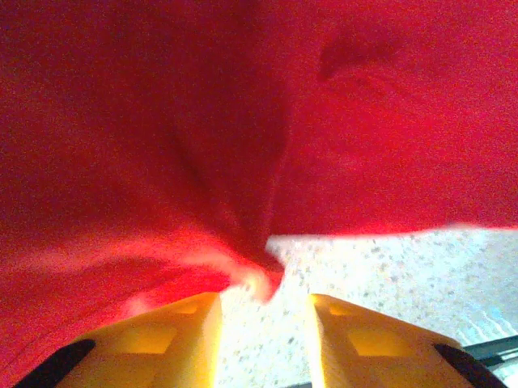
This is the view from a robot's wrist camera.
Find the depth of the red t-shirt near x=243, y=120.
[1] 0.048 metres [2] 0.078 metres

[2]

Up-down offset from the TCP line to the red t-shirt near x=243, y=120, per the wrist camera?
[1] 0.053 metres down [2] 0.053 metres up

[2]

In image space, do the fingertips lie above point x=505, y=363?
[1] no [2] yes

[2]

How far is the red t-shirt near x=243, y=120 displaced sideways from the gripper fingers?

0.005 metres left

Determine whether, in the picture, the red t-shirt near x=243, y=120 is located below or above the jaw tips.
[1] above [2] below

[1]

